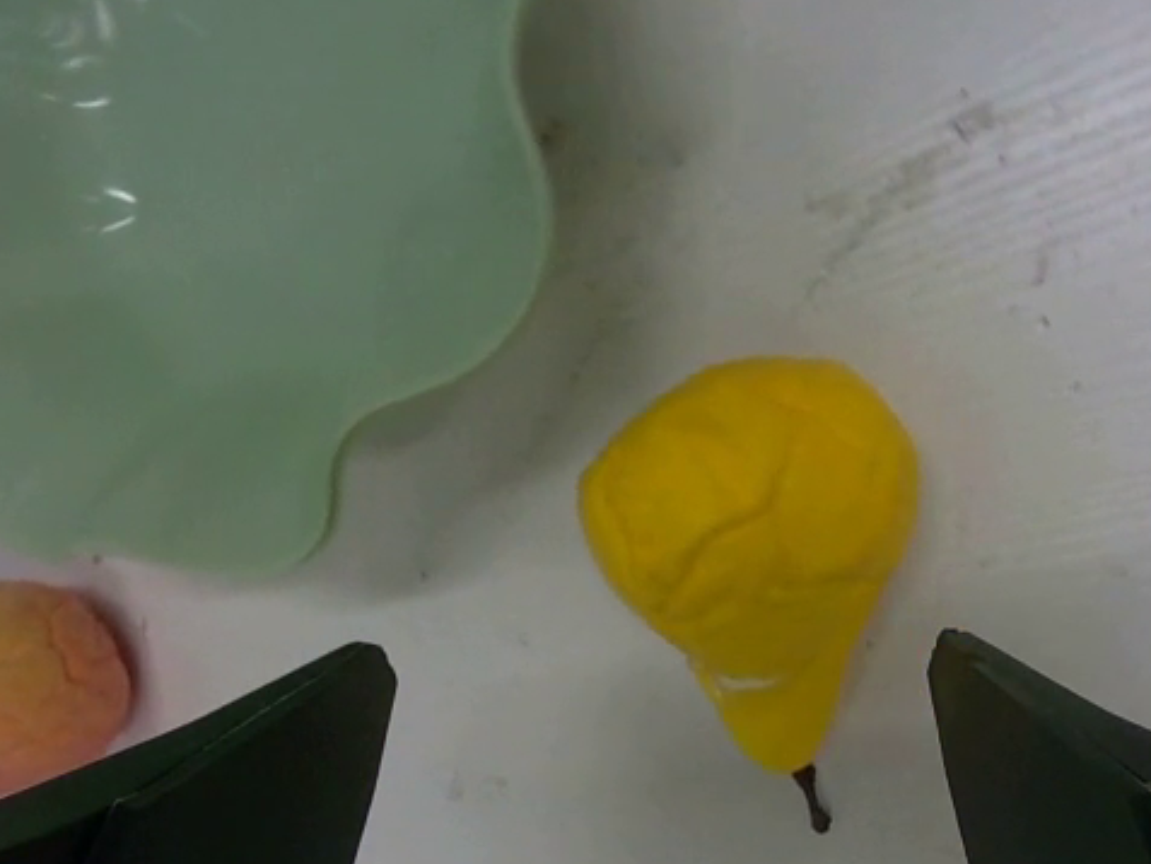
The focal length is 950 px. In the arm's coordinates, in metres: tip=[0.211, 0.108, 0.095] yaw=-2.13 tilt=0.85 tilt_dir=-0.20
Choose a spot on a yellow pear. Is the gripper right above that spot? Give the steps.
Yellow pear: pixel (754, 541)
Going straight down, the gripper lands at: (715, 631)
Offset right in the image ≈ 0.008 m
Offset up in the image ≈ 0.017 m
Image right, in the arm's axes = (cos(yaw), sin(yaw)) = (cos(-2.13), sin(-2.13)) = (-0.531, -0.848)
Image up, in the arm's axes = (-sin(yaw), cos(yaw)) = (0.848, -0.531)
Move = offset right × image right + offset up × image up = 0.008 × (-0.531, -0.848) + 0.017 × (0.848, -0.531) = (0.010, -0.016) m
Goal = tip + move = (0.211, 0.108) + (0.010, -0.016) = (0.221, 0.092) m
Distance to move = √(0.010² + (-0.016)²) = 0.019 m
Lined up (within 0.02 m)? 0.019 < 0.02, so yes
